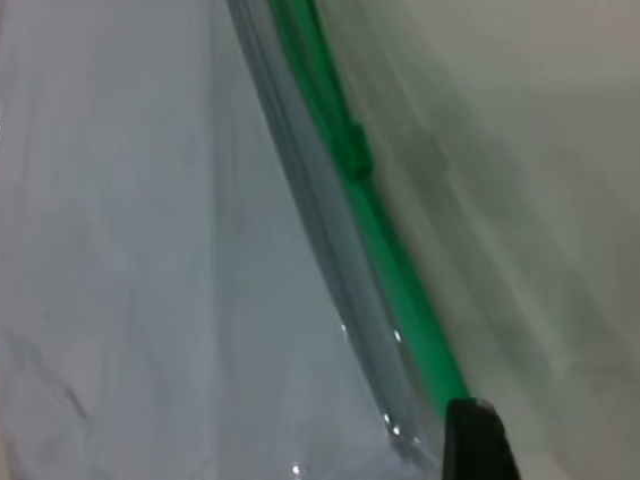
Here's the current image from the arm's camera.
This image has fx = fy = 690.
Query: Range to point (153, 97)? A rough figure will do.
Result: around 26 cm
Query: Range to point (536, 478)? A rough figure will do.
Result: around 16 cm
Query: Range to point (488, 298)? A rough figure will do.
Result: around 17 cm
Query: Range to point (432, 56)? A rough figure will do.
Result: around 18 cm
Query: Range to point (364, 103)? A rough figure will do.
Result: around 20 cm
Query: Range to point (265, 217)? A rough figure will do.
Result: around 22 cm
